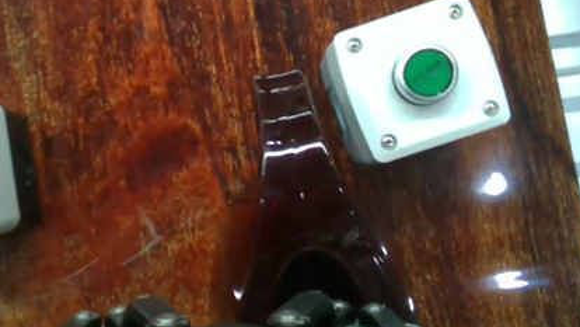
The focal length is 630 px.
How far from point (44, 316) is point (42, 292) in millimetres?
14

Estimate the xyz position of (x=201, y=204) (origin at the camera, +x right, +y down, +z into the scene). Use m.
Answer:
(-0.055, 0.025, 0.388)

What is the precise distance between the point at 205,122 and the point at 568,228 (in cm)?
22.9

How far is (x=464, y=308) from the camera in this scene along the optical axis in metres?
0.397

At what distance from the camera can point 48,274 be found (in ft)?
1.251

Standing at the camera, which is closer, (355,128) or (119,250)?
(355,128)

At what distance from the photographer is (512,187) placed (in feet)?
1.312

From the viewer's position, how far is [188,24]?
1.279ft

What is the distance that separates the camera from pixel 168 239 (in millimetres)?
386

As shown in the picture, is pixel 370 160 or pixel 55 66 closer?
pixel 370 160

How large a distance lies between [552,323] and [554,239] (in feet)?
0.163

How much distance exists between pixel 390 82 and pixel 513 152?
12.2 centimetres

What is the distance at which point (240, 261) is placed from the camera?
0.389m

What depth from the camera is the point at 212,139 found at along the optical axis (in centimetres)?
38.9

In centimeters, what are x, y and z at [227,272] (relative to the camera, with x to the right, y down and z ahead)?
(-3.8, 6.7, 38.8)

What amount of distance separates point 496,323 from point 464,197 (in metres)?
0.077

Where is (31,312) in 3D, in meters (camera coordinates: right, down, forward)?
(-0.157, 0.090, 0.380)

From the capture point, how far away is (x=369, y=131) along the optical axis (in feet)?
1.054

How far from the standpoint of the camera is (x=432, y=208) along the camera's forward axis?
1.302 ft

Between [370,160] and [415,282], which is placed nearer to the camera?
[370,160]

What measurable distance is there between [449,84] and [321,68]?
0.098 metres
